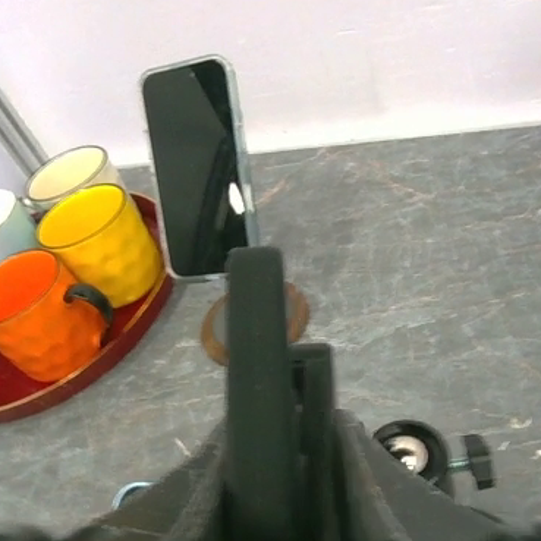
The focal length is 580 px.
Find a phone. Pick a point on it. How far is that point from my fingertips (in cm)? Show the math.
Where the fingertips would meet: at (290, 423), depth ≈ 14.9 cm
Phone: at (191, 98), depth ≈ 39.3 cm
Ahead = object depth − fingertip depth = 39.3 − 14.9 = 24.4 cm
Right of the fingertips ≈ -7.2 cm
Down from the fingertips ≈ -18.9 cm
Straight-line distance = √(ahead² + right² + down²) = √(24.4² + (-7.2)² + (-18.9)²) = 31.7 cm
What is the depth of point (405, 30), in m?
0.544
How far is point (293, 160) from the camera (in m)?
0.627
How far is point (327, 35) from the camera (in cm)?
56.8
